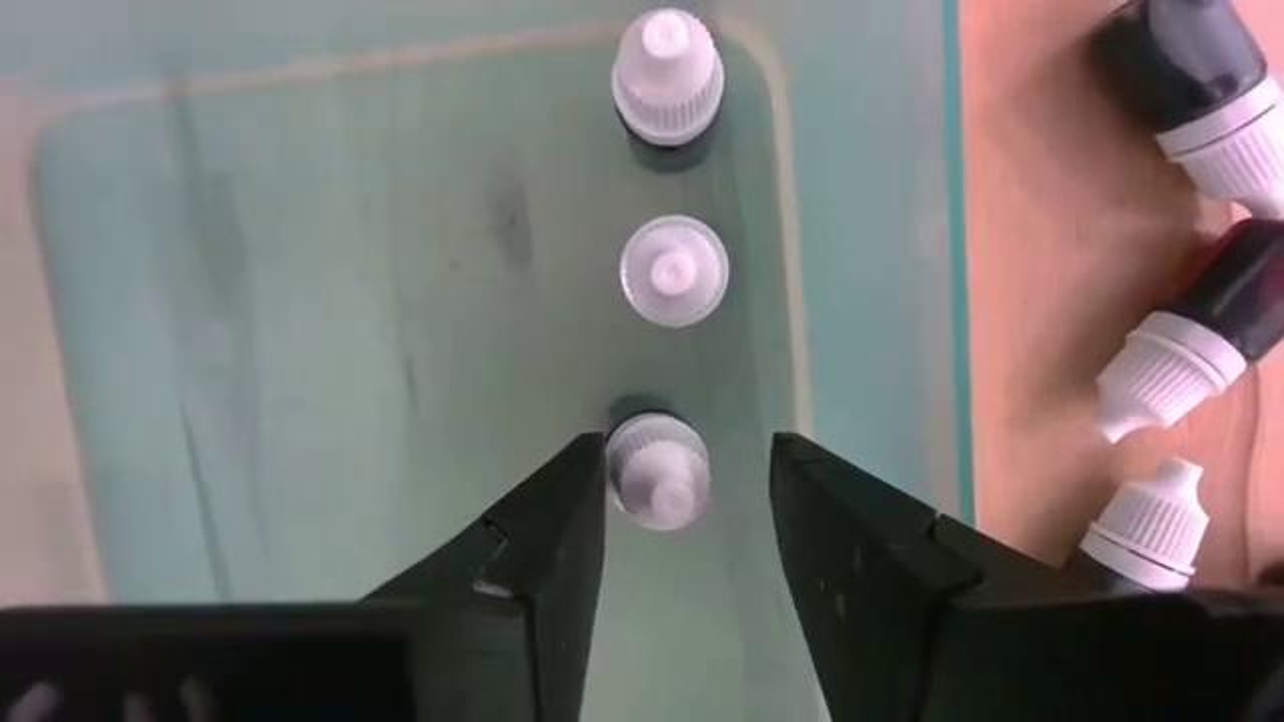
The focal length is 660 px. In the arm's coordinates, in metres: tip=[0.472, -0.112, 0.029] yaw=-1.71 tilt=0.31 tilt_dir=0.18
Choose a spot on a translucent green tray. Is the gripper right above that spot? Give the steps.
Translucent green tray: at (301, 301)
Spot straight below the gripper: (701, 465)
Gap right in the picture ~ -0.089 m
Gap up in the picture ~ 0.029 m
Picture right, in the arm's axes = (cos(yaw), sin(yaw)) = (cos(-1.71), sin(-1.71)) = (-0.139, -0.990)
Picture up, in the arm's axes = (-sin(yaw), cos(yaw)) = (0.990, -0.139)
Move = gap right * picture right + gap up * picture up = -0.089 * (-0.139, -0.990) + 0.029 * (0.990, -0.139) = (0.041, 0.084) m
New position = tip + move = (0.472, -0.112) + (0.041, 0.084) = (0.513, -0.028) m
Length of the move = sqrt(0.041**2 + 0.084**2) = 0.093 m
Lined up (within 0.02 m)? 0.093 >= 0.02, so no
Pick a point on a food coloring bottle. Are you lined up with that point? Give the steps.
Food coloring bottle: at (659, 466)
Spot straight below the gripper: (701, 465)
Gap right in the picture ~ -0.007 m
Gap up in the picture ~ 0.000 m
Picture right, in the arm's axes = (cos(yaw), sin(yaw)) = (cos(-1.71), sin(-1.71)) = (-0.139, -0.990)
Picture up, in the arm's axes = (-sin(yaw), cos(yaw)) = (0.990, -0.139)
Move = gap right * picture right + gap up * picture up = -0.007 * (-0.139, -0.990) + 0.000 * (0.990, -0.139) = (0.001, 0.007) m
New position = tip + move = (0.472, -0.112) + (0.001, 0.007) = (0.473, -0.105) m
Length of the move = sqrt(0.001**2 + 0.007**2) = 0.007 m
Lined up (within 0.02 m)? 0.007 < 0.02, so yes
